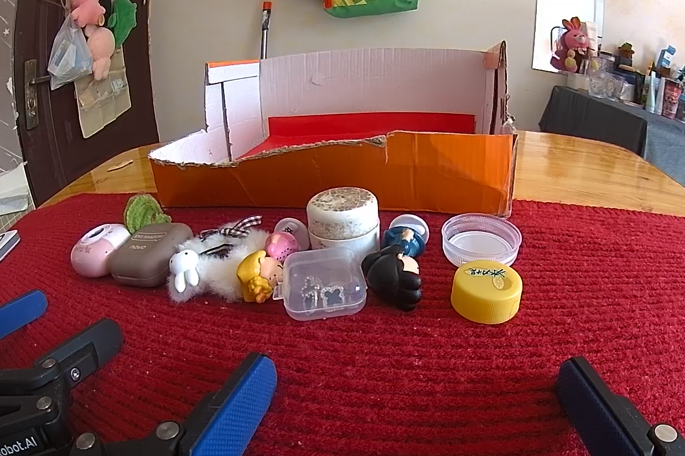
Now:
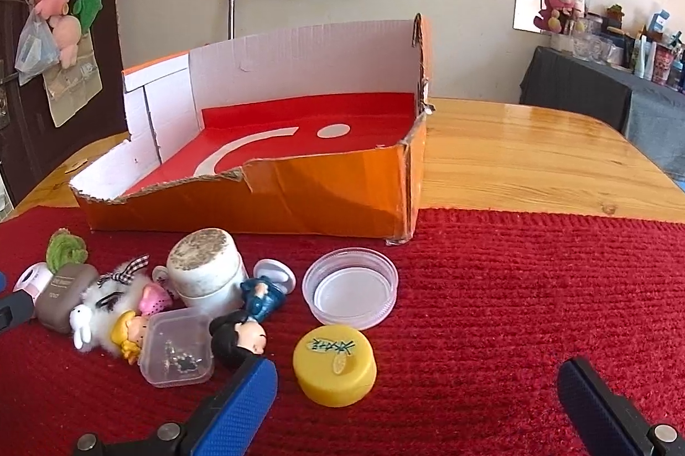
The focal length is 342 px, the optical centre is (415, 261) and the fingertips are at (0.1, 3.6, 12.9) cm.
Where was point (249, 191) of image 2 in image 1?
[384, 160]
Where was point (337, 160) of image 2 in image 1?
[466, 140]
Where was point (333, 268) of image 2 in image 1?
[458, 230]
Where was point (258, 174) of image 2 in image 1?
[397, 144]
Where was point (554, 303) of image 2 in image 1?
[628, 260]
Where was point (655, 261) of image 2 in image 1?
out of view
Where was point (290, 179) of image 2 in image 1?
[424, 152]
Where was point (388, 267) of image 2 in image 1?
[507, 227]
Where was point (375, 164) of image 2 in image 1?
[493, 147]
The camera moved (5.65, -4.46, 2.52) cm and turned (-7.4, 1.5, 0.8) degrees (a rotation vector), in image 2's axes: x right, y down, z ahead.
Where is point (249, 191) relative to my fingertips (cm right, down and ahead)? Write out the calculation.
In image 1: (384, 160)
Lens distortion: too large to triangulate
Depth by eye ≈ 14.7 cm
Right of the camera ≈ -7.9 cm
Down from the camera ≈ -3.3 cm
Offset = (right, down, depth) - fingertips = (-7.9, -3.3, 14.7) - (0.1, 3.6, 12.9) = (-8.0, -6.9, 1.8) cm
Between the fingers? no
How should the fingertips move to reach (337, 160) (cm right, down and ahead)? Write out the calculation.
In image 1: (466, 140)
Lens distortion: small
Without the rotation = (466, 140) rotated by (7.4, -1.5, -0.8) degrees = (457, 87)
Parallax in x = 457 - 337 = 120 px
Pixels from centre = 457 - 415 = 42 px
Depth = (focal length · move right - pixels from centre · move ahead) / parallax = (342 · 5.65 - 42 · 2.52) / 120 = (1932.3 - 105.84) / 120 = 1826.46 / 120 = 15.2 cm
Right of the camera ≈ -3.6 cm
Down from the camera ≈ -4.7 cm
Offset = (right, down, depth) - fingertips = (-3.6, -4.7, 15.2) - (0.1, 3.6, 12.9) = (-3.7, -8.3, 2.3) cm
Between the fingers? no
